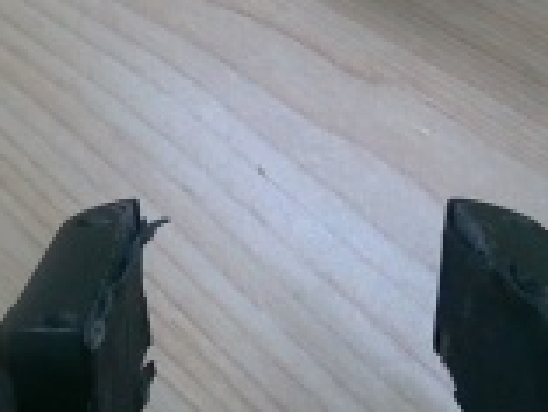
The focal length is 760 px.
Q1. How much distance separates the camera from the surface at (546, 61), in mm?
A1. 174 millimetres

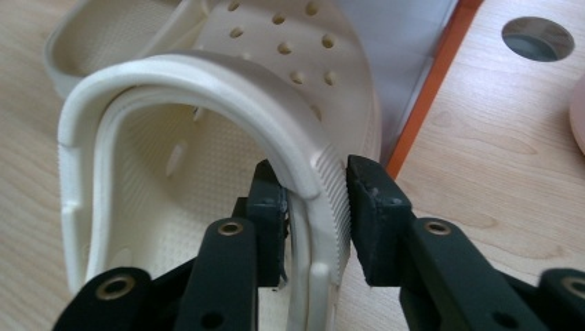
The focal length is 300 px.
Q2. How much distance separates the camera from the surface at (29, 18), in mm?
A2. 284 millimetres

